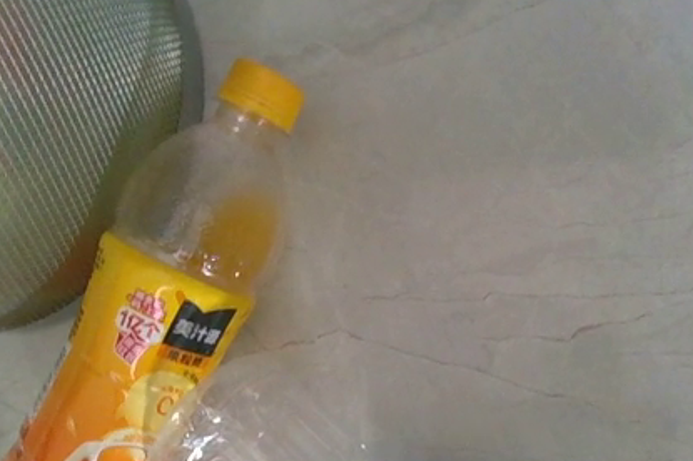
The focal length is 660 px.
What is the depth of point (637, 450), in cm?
23.2
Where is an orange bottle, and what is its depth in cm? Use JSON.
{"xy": [192, 244], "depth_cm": 23.1}
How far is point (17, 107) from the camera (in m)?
0.21
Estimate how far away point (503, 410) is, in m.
0.25
